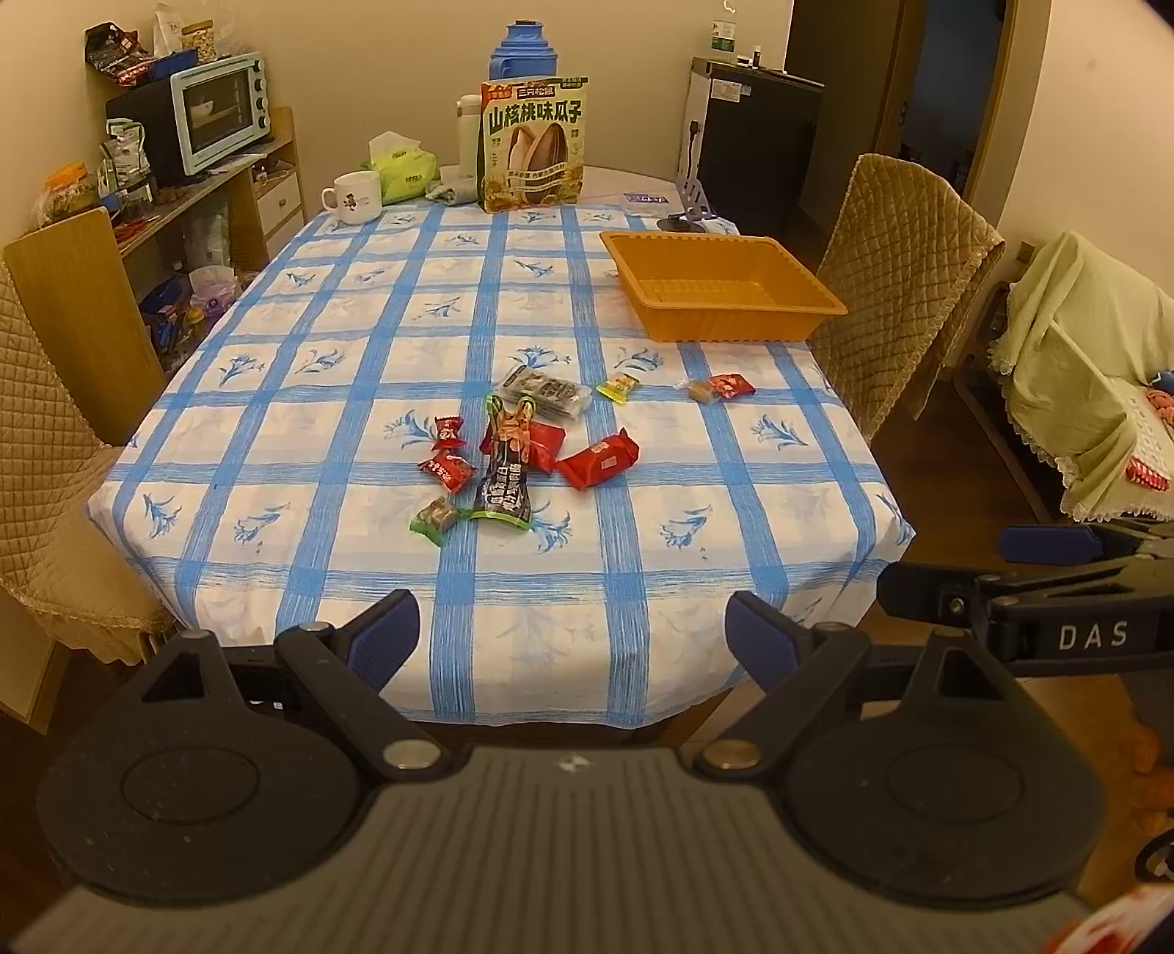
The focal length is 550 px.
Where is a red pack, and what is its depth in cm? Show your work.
Location: (617, 452)
Endpoints: (567, 478), (636, 444)
Size in the image = √((636 − 567)² + (478 − 444)²) = 77 px
Physical size ≈ 6.5 cm
Depth = focal length × physical size ÷ size in the image = 550 × 6.5 ÷ 77 = 46.4 cm
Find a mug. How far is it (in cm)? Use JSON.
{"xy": [356, 197], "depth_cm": 83.4}
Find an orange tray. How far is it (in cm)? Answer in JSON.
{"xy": [690, 286], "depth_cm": 74.5}
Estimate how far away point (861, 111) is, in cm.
228.1
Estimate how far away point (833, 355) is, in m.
1.180
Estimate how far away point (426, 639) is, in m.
0.358
